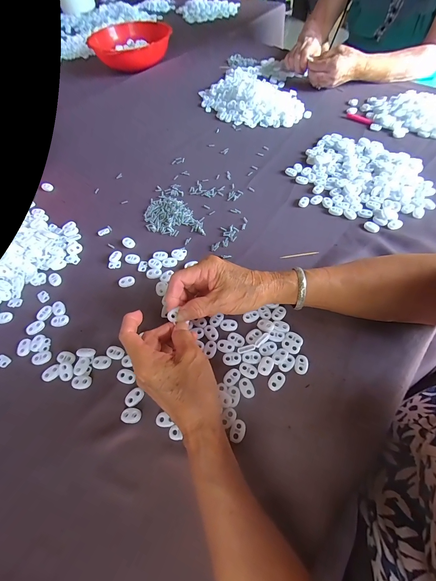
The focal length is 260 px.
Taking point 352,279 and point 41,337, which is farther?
point 41,337

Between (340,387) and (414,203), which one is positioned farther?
(414,203)

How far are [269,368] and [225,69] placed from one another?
2.771 ft

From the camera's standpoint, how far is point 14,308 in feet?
1.201

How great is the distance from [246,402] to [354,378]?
13.0 cm

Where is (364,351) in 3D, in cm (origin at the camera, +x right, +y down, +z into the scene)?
(18.0, 7.5, 31.7)

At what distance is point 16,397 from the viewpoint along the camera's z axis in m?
0.306

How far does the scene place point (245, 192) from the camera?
473 millimetres

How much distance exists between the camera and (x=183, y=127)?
0.584 meters

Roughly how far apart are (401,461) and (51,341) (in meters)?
0.436

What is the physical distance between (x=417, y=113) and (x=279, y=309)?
557 millimetres

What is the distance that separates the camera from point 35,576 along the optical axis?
225mm

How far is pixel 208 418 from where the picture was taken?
8.98 inches

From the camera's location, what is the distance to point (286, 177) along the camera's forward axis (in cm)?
48.7

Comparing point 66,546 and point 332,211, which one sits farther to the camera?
point 332,211

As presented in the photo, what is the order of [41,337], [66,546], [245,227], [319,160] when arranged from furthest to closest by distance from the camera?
[319,160] > [245,227] > [41,337] > [66,546]

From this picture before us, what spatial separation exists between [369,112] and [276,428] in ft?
2.256

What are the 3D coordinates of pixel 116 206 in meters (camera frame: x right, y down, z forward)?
(-0.183, -0.151, 0.465)

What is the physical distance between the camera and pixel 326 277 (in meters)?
0.308

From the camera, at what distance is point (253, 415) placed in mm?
283

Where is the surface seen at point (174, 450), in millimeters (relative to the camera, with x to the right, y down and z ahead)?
(-46, 169, 271)

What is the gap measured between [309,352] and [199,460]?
0.175m

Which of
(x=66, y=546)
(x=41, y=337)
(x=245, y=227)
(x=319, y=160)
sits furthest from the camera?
(x=319, y=160)
